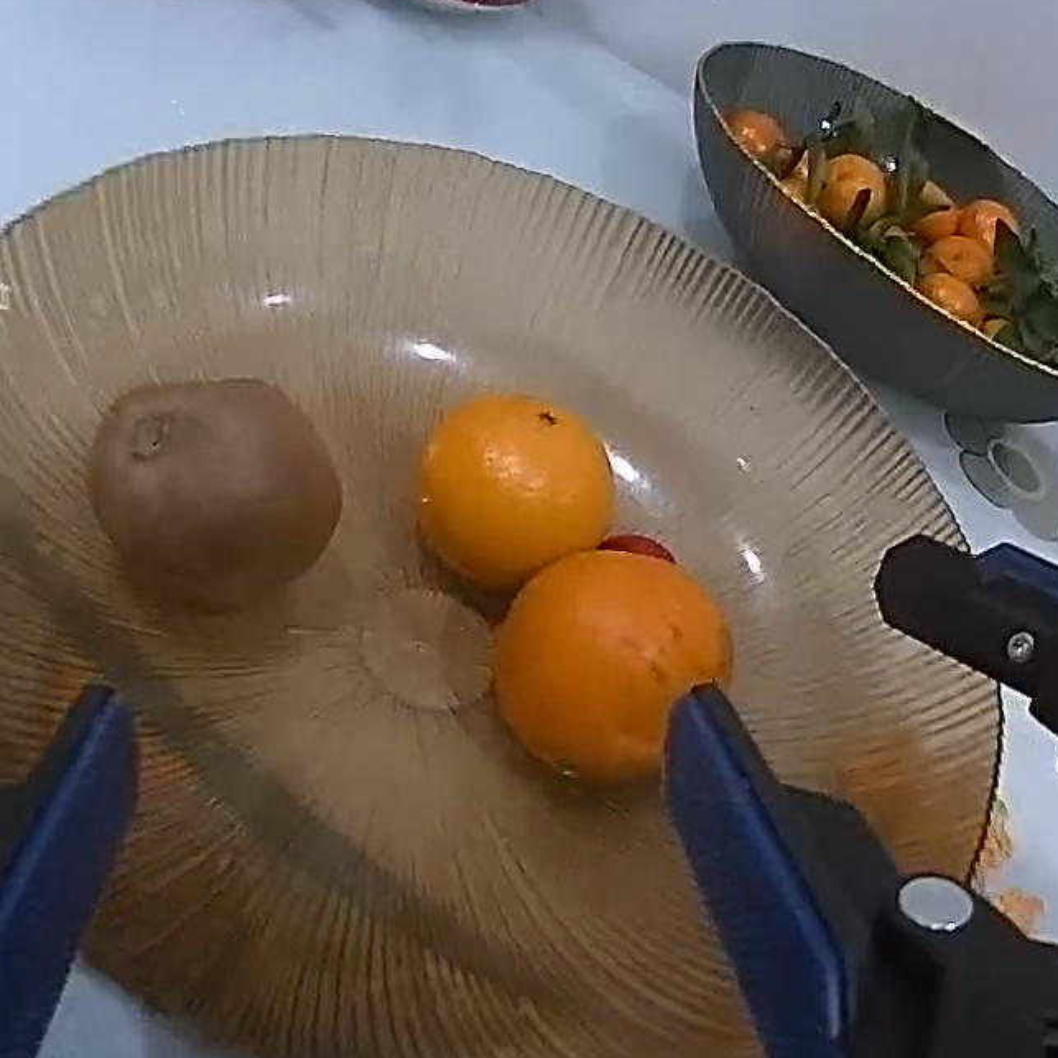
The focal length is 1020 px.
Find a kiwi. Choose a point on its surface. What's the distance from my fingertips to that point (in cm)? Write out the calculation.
Where the fingertips would meet: at (395, 714), depth: about 13.1 cm
Kiwi: at (216, 486), depth: about 22.2 cm
Ahead = object depth - fingertip depth = 22.2 - 13.1 = 9.1 cm
Right of the fingertips: about -4.0 cm
Down from the fingertips: about -2.7 cm
Distance = sqrt(ahead^2 + right^2 + down^2) = sqrt(9.1^2 + (-4.0)^2 + (-2.7)^2) = 10.3 cm
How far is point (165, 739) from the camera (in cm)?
22.6
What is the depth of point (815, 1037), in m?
0.065
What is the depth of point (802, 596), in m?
0.278
